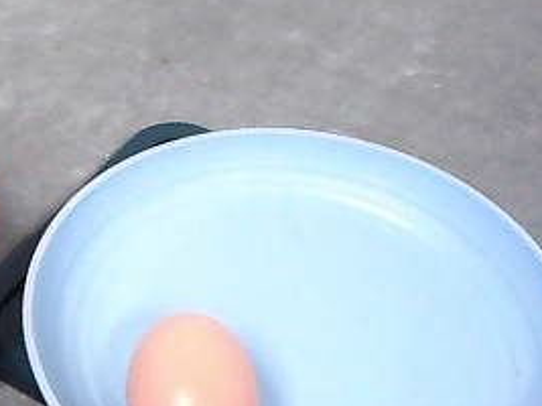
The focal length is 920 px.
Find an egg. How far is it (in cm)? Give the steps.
Location: (193, 392)
Edge pixels: (128, 395), (256, 390)
Apparent size = sqrt((256 - 128)**2 + (395 - 390)**2) = 128 px
Real size ~ 4.1 cm
Depth = focal length * real size / apparent size = 920 * 4.1 / 128 = 29.5 cm
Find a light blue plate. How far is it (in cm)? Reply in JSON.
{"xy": [407, 323], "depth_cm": 35.1}
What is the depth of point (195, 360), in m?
0.291
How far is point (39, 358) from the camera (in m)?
0.309
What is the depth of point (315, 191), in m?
0.393
